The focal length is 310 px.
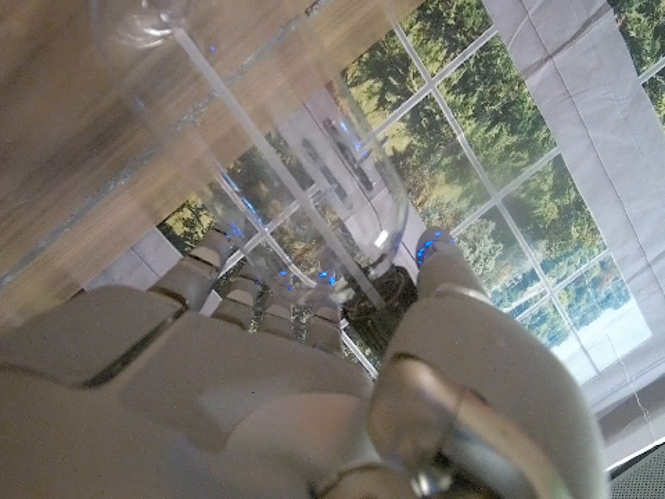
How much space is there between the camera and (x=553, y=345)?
0.579m

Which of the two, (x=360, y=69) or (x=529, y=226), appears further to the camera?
(x=529, y=226)

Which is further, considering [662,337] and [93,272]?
[662,337]

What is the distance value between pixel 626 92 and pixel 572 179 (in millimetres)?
136

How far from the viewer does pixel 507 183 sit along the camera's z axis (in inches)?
20.00

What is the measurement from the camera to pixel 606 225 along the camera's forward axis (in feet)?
1.755

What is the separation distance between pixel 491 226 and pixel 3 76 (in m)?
0.560

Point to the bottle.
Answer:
[279, 165]

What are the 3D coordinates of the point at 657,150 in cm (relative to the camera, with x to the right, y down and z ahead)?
(52.1, -14.6, 51.5)

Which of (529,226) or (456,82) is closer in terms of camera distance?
(456,82)

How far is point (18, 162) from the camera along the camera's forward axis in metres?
0.120

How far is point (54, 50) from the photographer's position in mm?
90

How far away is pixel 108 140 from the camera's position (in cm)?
15.5

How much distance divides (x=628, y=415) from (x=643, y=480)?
2.594 feet

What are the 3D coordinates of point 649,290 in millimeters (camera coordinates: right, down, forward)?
(567, 69, 567)

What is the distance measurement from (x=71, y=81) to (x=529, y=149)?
567 millimetres

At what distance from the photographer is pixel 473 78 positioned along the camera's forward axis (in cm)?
47.1

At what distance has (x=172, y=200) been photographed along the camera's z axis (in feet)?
1.247
